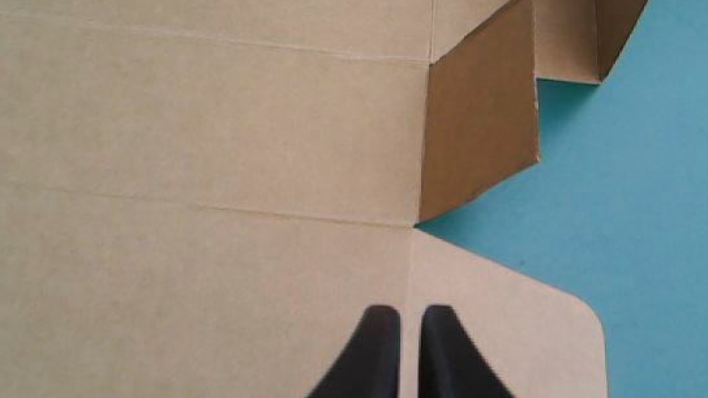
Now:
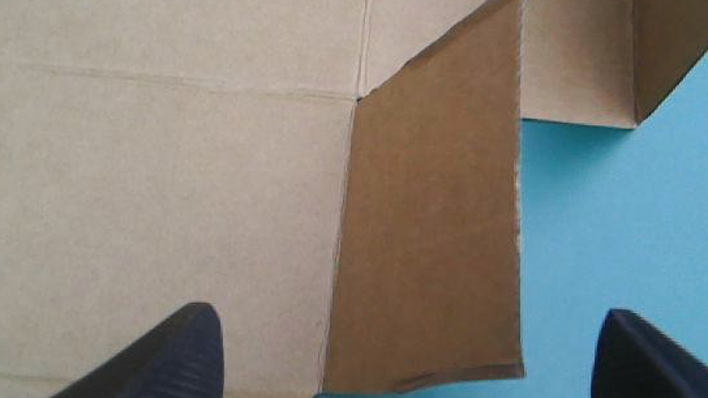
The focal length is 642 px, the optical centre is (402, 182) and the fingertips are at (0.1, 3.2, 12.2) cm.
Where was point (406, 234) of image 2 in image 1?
[469, 123]
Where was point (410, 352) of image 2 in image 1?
[475, 178]
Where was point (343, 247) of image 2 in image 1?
[426, 145]
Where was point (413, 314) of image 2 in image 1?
[476, 159]
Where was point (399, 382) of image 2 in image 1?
[469, 195]
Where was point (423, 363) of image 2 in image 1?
[483, 179]
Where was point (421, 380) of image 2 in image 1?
[482, 188]
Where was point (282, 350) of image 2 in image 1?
[394, 200]
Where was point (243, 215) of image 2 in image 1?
[366, 129]
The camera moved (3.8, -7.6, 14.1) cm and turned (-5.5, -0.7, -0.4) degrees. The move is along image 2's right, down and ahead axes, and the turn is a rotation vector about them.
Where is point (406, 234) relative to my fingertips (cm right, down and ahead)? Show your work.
Match in image 1: (469, 123)
Lens distortion: small
Corrected for the turn = (469, 123) rotated by (5.5, 0.7, 0.4) degrees = (479, 60)
Shift in y = 60 - 234 = -174 px
Pixels from centre = 60 - 182 = -122 px
Depth = (focal length * move down - pixels from centre * move ahead) / shift = (642 * (-7.6) - (-122) * 14.1) / (-174) = (-4879.2 - (-1720.2)) / (-174) = -3159 / (-174) = 18.2 cm
Right of the camera = (x - centre x) * depth / focal length = (406 - 402) * 18.2 / 642 = 0.1 cm
Down from the camera = (y - centre y) * depth / focal length = (234 - 182) * 18.2 / 642 = 1.5 cm
From the fingertips = (right, down, depth) - fingertips = (0.1, 1.5, 18.2) - (0.1, 3.2, 12.2) = (0.0, -1.7, 6.0) cm
Between the fingers? no
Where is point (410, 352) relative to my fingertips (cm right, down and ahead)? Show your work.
Match in image 1: (475, 178)
Lens distortion: small
Corrected for the turn = (475, 178) rotated by (5.5, 0.7, 0.4) degrees = (484, 117)
Shift in y = 117 - 352 = -235 px
Pixels from centre = 117 - 182 = -65 px
Depth = (focal length * move down - pixels from centre * move ahead) / shift = (642 * (-7.6) - (-65) * 14.1) / (-235) = (-4879.2 - (-916.5)) / (-235) = -3962.7 / (-235) = 16.9 cm
Right of the camera = (x - centre x) * depth / focal length = (410 - 402) * 16.9 / 642 = 0.2 cm
Down from the camera = (y - centre y) * depth / focal length = (352 - 182) * 16.9 / 642 = 4.5 cm
From the fingertips = (right, down, depth) - fingertips = (0.2, 4.5, 16.9) - (0.1, 3.2, 12.2) = (0.1, 1.3, 4.7) cm
Between the fingers? no
